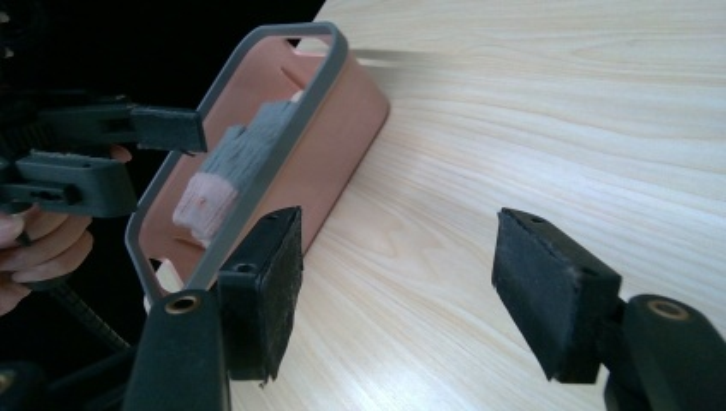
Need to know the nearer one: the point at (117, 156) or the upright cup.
Not in this picture
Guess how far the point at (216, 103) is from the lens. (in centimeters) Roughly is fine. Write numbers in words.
Forty-two centimetres
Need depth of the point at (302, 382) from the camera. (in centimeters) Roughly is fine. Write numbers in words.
Twenty-eight centimetres
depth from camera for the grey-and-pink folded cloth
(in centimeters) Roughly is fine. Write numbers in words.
Thirty-three centimetres
